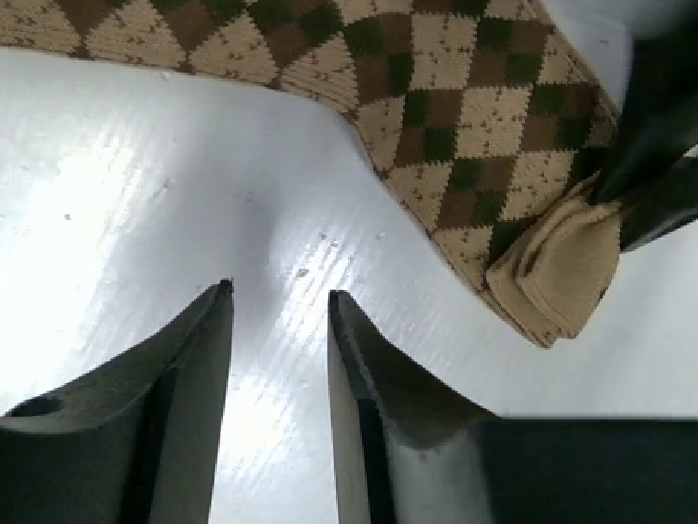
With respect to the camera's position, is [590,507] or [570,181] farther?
[570,181]

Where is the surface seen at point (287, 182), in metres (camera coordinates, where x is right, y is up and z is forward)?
(-0.021, 0.027, 0.201)

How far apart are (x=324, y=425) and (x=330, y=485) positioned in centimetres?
2.4

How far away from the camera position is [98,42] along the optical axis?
17.2 cm

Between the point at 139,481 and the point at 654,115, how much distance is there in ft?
0.531

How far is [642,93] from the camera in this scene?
16.9 centimetres

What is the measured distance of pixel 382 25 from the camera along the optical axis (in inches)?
7.56

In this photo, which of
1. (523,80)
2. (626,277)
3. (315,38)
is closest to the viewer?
(315,38)

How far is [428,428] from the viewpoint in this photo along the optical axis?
0.069m

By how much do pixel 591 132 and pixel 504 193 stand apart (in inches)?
1.56

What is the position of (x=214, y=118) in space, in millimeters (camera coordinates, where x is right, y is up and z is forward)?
(-44, 47, 191)

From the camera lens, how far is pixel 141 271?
0.195 meters

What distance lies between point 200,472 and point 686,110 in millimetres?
155

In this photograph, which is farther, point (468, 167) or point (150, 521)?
point (468, 167)

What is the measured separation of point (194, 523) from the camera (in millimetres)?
101

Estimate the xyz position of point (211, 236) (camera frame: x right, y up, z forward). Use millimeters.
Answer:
(-46, 9, 199)

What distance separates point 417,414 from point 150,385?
1.47 inches

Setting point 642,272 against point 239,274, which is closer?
point 239,274

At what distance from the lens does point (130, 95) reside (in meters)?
0.183

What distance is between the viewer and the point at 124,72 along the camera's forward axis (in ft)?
0.595

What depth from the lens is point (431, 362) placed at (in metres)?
0.228

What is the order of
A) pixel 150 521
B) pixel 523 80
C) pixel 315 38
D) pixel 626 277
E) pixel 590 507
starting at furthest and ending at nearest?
pixel 626 277 > pixel 523 80 > pixel 315 38 > pixel 150 521 > pixel 590 507

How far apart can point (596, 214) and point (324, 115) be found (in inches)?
3.80
